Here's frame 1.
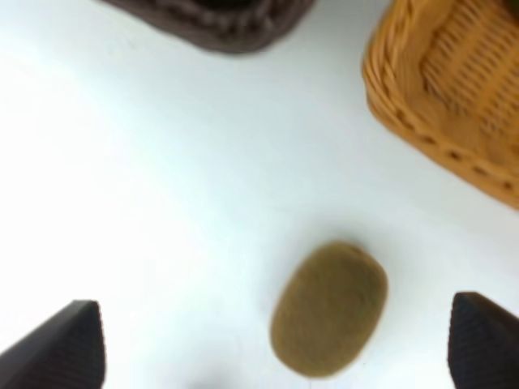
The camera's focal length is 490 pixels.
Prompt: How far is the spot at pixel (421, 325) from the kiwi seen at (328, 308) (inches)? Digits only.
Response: 3.2

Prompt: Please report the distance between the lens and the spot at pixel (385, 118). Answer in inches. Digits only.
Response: 9.8

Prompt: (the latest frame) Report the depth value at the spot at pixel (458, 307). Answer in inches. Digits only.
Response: 4.5

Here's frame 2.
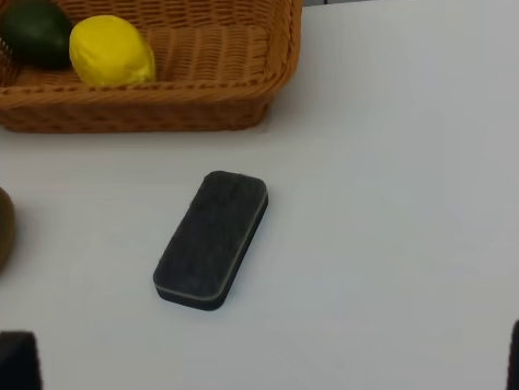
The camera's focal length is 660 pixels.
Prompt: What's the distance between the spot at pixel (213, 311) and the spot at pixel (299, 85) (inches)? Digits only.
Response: 9.5

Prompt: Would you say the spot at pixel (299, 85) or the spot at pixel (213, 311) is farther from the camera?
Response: spot at pixel (299, 85)

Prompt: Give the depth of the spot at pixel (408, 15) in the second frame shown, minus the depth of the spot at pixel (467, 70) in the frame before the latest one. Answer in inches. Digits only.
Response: 14.4

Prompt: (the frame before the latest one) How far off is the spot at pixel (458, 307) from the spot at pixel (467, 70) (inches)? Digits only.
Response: 8.2

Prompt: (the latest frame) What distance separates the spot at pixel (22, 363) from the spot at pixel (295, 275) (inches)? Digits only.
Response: 13.9

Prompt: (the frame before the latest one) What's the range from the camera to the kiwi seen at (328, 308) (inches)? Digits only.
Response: 10.9

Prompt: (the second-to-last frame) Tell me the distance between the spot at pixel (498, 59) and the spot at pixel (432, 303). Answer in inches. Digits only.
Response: 6.0

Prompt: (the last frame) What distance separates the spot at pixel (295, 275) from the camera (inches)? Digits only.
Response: 18.0

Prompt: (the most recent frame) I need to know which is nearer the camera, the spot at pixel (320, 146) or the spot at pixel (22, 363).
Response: spot at pixel (22, 363)

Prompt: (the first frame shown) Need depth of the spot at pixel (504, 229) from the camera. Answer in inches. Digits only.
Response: 12.5

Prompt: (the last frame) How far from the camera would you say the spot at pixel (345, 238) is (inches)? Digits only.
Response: 18.7

